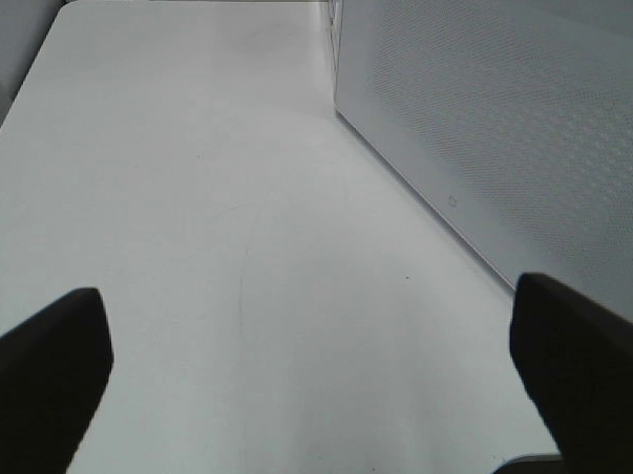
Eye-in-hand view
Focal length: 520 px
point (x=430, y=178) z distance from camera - 46.4 centimetres
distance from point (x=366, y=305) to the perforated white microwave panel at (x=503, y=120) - 17.4 centimetres
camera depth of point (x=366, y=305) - 41.9 centimetres
